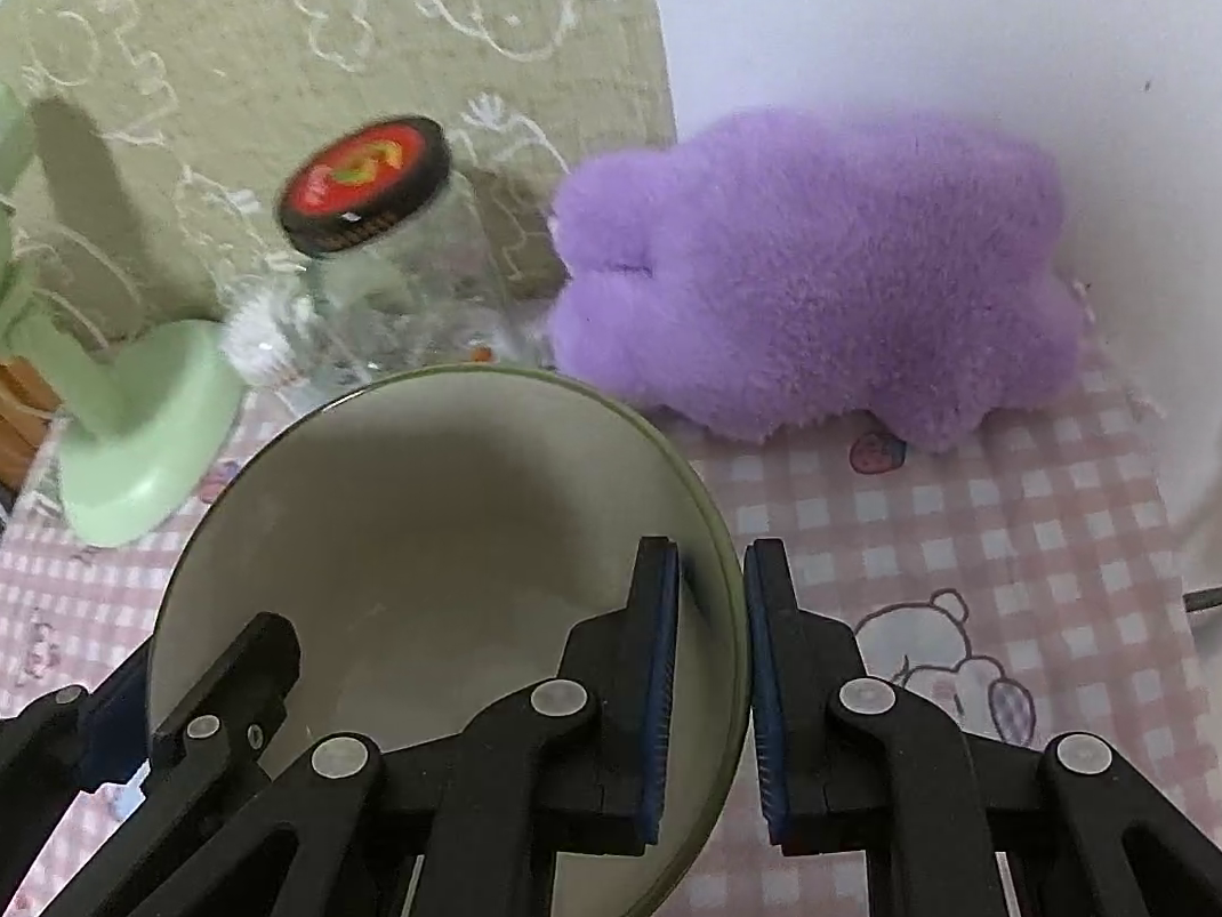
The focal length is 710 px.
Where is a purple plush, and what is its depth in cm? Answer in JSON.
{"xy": [789, 267], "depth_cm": 25.1}
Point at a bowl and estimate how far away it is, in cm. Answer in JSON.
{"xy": [434, 525], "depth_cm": 15.6}
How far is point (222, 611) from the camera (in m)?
0.12
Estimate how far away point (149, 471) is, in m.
0.31
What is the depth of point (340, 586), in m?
0.15
